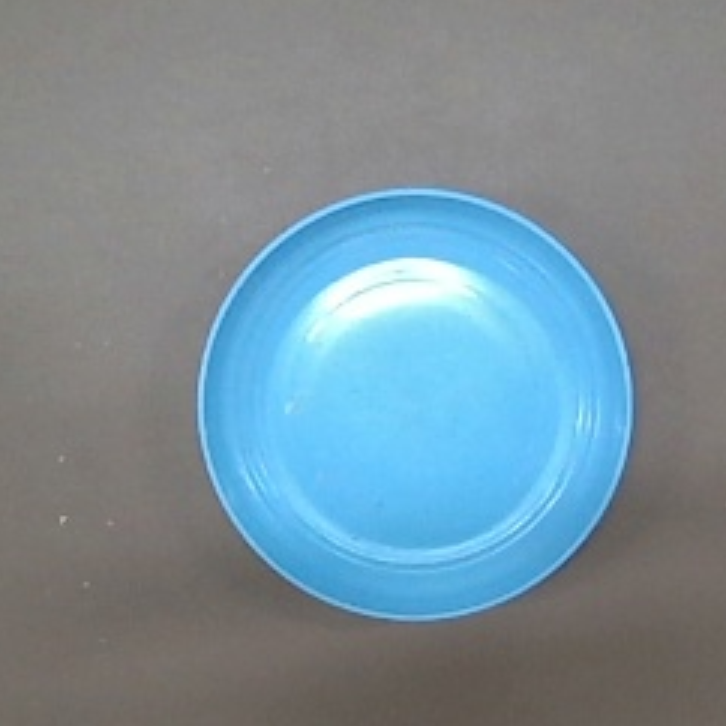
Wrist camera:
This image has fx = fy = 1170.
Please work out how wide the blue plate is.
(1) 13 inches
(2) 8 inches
2
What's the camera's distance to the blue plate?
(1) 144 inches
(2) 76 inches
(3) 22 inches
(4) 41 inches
3
